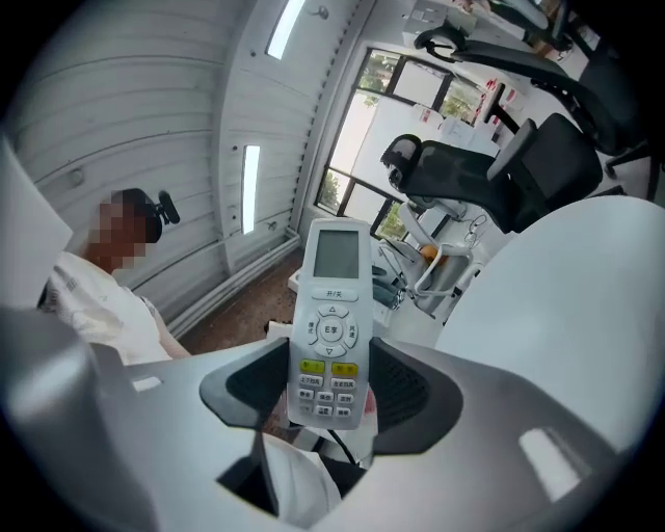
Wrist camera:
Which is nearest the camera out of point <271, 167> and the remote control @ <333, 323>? remote control @ <333, 323>
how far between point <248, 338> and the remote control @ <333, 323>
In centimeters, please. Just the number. 282
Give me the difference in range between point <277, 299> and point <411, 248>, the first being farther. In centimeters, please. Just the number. 196
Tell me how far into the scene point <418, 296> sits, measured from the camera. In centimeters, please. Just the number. 101
